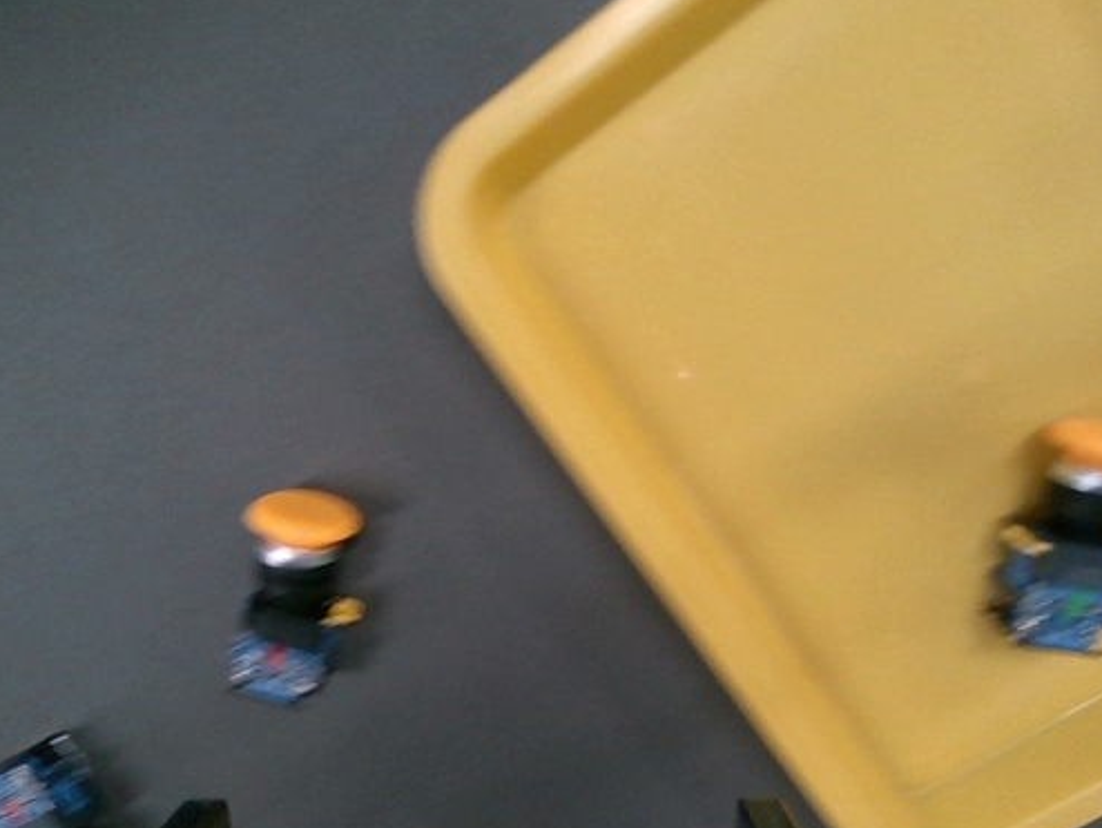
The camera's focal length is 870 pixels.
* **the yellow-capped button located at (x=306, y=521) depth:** 32 centimetres.
